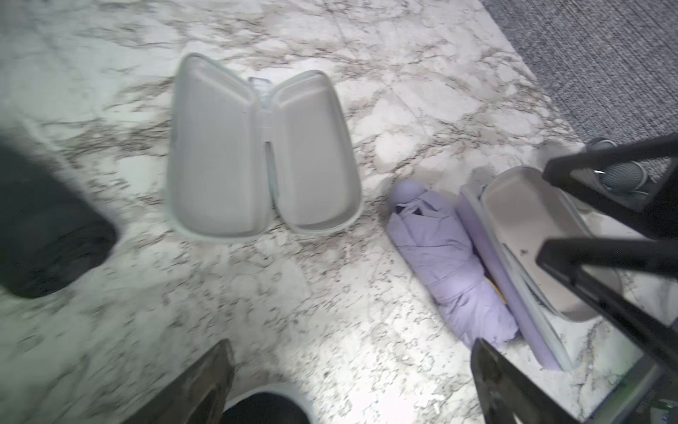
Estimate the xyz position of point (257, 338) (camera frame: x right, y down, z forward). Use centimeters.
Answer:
(-7.3, 9.4, 19.4)

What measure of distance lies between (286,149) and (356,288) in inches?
6.05

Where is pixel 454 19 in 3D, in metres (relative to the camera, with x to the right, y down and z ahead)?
(0.210, -0.357, 0.458)

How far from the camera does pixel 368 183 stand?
274 millimetres

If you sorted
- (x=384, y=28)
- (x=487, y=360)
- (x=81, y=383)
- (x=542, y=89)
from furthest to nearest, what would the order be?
(x=542, y=89) → (x=384, y=28) → (x=81, y=383) → (x=487, y=360)

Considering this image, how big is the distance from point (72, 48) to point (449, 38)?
52.2cm

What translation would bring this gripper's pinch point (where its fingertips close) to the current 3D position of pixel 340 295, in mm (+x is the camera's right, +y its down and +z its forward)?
(-5, 19, 128)

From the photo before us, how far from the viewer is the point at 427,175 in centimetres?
30.1

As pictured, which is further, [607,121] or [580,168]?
[607,121]

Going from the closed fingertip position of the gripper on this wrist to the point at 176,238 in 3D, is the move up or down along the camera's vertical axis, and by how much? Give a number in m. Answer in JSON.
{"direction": "up", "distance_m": 0.033}

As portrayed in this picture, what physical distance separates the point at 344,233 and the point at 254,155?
11.9 centimetres

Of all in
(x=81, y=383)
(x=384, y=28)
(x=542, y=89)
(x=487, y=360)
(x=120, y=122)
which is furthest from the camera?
(x=542, y=89)

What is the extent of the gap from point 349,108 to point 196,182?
0.197 metres

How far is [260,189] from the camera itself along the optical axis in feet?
0.754

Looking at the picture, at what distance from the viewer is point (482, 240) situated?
0.730 feet

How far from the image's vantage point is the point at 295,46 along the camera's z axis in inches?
12.68

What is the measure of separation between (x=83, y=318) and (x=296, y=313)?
0.151m

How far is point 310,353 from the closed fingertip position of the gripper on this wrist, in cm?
12.4

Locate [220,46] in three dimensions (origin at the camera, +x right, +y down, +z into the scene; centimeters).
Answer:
(-15.4, -19.5, 29.0)

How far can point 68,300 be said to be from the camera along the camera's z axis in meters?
0.172

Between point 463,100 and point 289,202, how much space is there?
1.060ft

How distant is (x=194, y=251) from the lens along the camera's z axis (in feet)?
0.671

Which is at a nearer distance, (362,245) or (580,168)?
(580,168)

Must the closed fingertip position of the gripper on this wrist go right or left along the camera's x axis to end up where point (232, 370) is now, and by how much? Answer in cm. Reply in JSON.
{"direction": "left", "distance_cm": 4.7}

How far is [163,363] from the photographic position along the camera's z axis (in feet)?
0.569

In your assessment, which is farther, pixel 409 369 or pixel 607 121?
pixel 607 121

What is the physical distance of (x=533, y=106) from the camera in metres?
0.421
